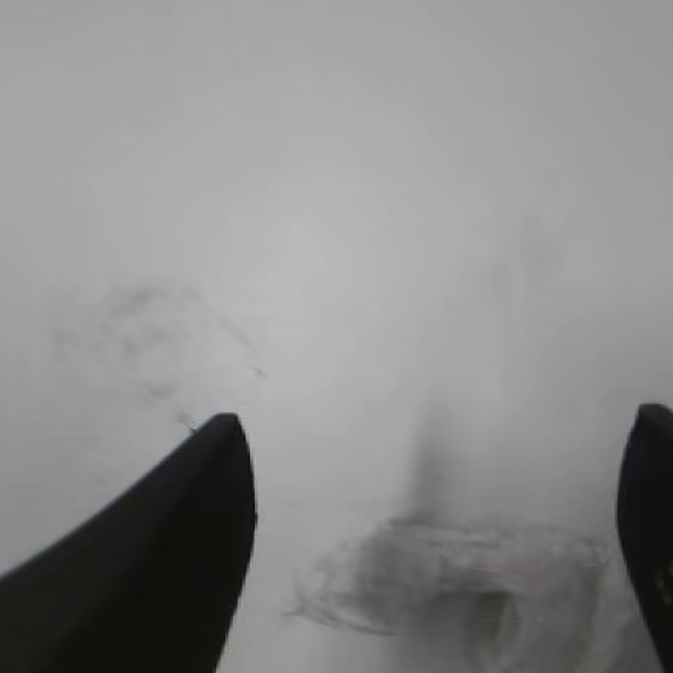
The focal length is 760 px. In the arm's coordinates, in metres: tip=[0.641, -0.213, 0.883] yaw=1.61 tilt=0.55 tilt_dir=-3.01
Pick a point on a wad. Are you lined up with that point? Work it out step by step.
Wad: pixel (466, 593)
Where the gripper would land: (451, 445)
Error right in the image ≈ 0.004 m
Error up in the image ≈ -0.038 m
Image right, in the arm's axes = (cos(yaw), sin(yaw)) = (cos(1.61), sin(1.61)) = (-0.039, 0.999)
Image up, in the arm's axes = (-sin(yaw), cos(yaw)) = (-0.999, -0.039)
Move = error right × image right + error up × image up = 0.004 × (-0.039, 0.999) + (-0.038) × (-0.999, -0.039) = (0.038, 0.005) m
Target = tip + move = (0.641, -0.213) + (0.038, 0.005) = (0.679, -0.208) m
Distance to move = √(0.038² + 0.005²) = 0.038 m
Lined up (within 0.02 m)? 0.038 ≥ 0.02, so no
